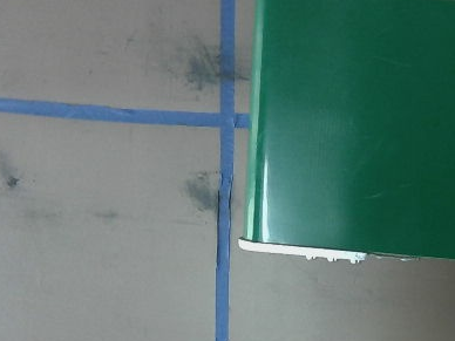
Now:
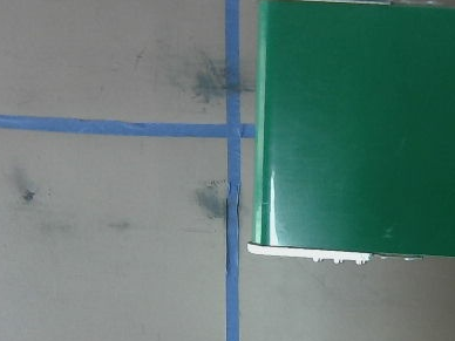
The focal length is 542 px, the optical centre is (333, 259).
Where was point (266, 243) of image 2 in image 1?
[258, 239]
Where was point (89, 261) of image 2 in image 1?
[75, 251]
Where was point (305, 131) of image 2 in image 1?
[301, 124]
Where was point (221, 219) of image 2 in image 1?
[211, 211]
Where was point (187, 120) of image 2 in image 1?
[178, 107]
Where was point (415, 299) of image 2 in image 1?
[410, 299]
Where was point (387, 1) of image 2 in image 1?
out of view
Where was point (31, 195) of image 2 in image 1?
[15, 181]
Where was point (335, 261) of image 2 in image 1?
[329, 260]
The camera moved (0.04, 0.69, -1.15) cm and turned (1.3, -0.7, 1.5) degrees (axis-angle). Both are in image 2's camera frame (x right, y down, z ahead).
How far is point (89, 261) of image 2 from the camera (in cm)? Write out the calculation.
In image 1: (75, 251)
Lens distortion: small
With the camera's turn undone = (75, 251) rotated by (-1.3, 0.7, -1.5) degrees = (83, 270)
Parallax in y = 270 − 261 = 9 px, too small to triangulate
Estimated depth ≈ 43.7 cm
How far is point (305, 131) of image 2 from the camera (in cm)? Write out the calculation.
In image 1: (301, 124)
Lens distortion: small
With the camera's turn undone = (301, 124) rotated by (-1.3, 0.7, -1.5) degrees = (304, 138)
Parallax in y = 138 − 131 = 7 px, too small to triangulate
Estimated depth ≈ 33.5 cm
